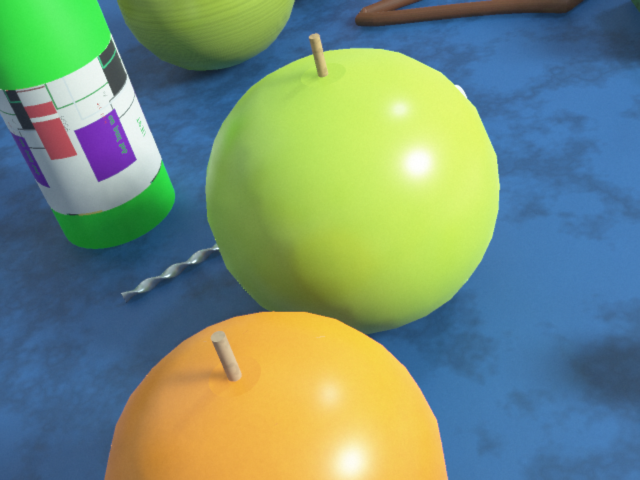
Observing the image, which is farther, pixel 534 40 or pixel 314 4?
pixel 314 4

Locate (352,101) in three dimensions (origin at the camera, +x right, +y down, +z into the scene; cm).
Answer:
(0.7, -3.2, 19.3)

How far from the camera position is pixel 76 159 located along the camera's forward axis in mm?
268

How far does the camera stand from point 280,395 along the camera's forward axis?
0.468 feet

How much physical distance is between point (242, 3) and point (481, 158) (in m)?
0.167

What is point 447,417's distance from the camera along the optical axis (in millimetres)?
205

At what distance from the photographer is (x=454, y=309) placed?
0.763 ft

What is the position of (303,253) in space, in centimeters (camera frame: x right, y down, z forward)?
(-0.4, 0.3, 19.2)

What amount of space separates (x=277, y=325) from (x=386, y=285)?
0.044 m

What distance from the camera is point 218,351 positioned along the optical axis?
141 mm

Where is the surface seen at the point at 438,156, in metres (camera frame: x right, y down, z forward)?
(0.027, -0.019, 0.191)

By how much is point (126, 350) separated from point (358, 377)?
0.120 m

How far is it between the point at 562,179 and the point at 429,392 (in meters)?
0.092

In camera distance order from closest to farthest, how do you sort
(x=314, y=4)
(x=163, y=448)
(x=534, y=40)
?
(x=163, y=448) < (x=534, y=40) < (x=314, y=4)

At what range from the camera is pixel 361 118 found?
190 millimetres

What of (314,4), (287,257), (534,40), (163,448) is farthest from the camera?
(314,4)

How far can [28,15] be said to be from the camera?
24.2 centimetres

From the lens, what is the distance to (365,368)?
0.495 feet

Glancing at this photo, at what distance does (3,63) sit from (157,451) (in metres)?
0.150

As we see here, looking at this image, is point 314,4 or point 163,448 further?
point 314,4

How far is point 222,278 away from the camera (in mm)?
265

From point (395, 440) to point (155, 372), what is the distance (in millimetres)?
47
